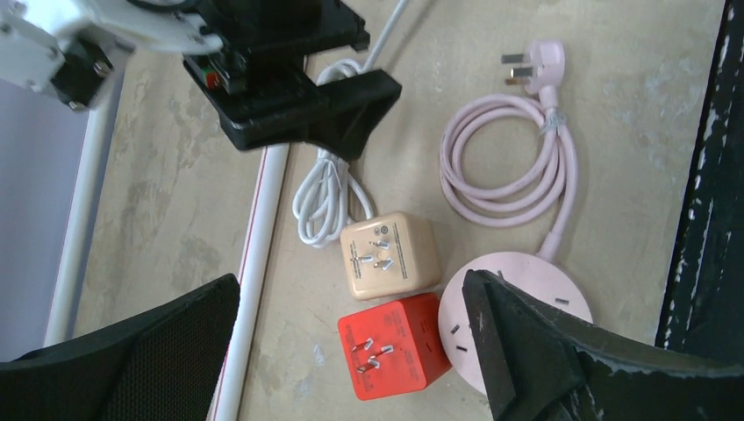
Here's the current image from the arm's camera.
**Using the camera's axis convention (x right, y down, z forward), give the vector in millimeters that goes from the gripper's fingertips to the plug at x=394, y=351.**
[19, 69, 107]

